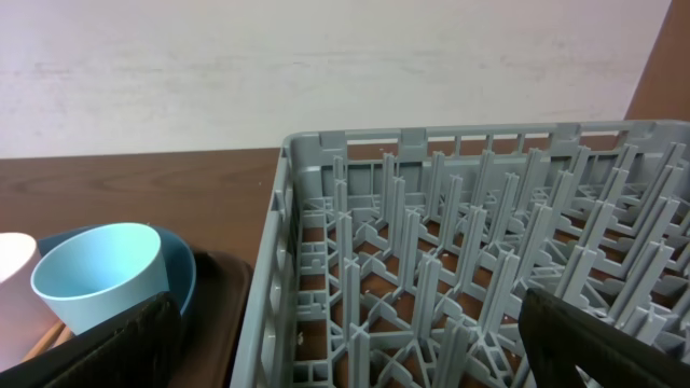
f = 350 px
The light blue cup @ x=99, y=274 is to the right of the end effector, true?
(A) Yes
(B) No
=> B
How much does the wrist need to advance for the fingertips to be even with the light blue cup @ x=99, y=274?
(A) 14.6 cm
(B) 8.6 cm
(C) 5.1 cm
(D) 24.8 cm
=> A
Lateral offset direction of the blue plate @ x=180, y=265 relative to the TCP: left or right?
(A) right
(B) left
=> B
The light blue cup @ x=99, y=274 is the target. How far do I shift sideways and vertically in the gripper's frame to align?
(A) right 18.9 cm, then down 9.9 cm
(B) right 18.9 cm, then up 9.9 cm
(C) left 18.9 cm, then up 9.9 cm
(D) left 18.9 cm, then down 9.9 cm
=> D
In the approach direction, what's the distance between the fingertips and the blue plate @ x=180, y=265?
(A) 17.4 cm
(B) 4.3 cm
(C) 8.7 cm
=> A
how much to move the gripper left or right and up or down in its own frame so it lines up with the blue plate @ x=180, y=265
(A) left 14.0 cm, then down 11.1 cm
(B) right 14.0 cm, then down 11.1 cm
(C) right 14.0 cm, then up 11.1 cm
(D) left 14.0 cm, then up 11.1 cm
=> A
